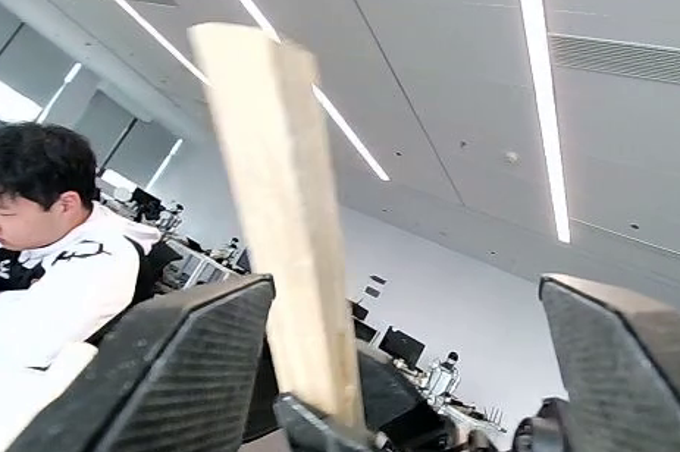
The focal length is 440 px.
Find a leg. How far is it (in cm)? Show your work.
Location: (276, 239)
Endpoints: (247, 28), (346, 423)
Span in the image = √((346 - 247)² + (423 - 28)²) = 407 px
Physical span ≈ 12.3 cm
Depth = focal length × physical span / span in the image = 440 × 12.3 / 407 = 13.3 cm
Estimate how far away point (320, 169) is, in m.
0.14
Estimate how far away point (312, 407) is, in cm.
14.8
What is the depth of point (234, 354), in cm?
7.9
